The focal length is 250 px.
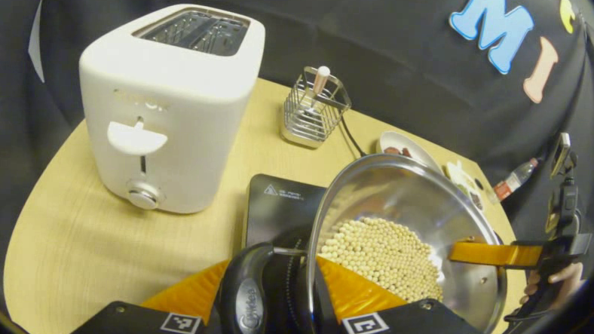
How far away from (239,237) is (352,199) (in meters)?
0.126

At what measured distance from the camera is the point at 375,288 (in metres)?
0.099

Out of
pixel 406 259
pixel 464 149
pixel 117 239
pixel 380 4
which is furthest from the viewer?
pixel 464 149

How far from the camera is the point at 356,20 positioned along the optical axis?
407 mm

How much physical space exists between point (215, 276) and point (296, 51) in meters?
0.491

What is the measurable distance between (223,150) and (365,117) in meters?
0.501

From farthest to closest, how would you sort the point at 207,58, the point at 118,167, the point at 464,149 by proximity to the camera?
the point at 464,149
the point at 118,167
the point at 207,58

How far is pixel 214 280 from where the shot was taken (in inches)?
4.07

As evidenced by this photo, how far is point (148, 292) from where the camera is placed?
0.159m

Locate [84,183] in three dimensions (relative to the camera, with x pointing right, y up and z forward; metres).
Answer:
(-0.231, -0.029, 0.187)

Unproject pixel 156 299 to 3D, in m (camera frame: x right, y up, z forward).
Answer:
(-0.058, -0.067, 0.075)

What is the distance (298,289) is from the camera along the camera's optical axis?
10.4 centimetres

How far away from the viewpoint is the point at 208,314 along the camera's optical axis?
0.073m

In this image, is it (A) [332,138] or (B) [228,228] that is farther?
(A) [332,138]

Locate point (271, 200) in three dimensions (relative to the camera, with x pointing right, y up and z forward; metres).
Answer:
(-0.024, -0.038, 0.232)

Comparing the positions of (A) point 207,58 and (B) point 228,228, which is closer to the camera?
(A) point 207,58

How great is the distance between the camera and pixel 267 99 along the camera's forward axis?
1.477 ft

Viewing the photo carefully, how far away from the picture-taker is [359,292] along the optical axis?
97mm

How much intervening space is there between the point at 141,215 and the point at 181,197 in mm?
64

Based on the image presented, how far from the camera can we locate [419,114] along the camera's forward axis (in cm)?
63.2

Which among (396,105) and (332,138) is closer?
(332,138)

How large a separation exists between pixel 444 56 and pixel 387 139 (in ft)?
1.047

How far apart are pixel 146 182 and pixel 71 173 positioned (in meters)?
0.134
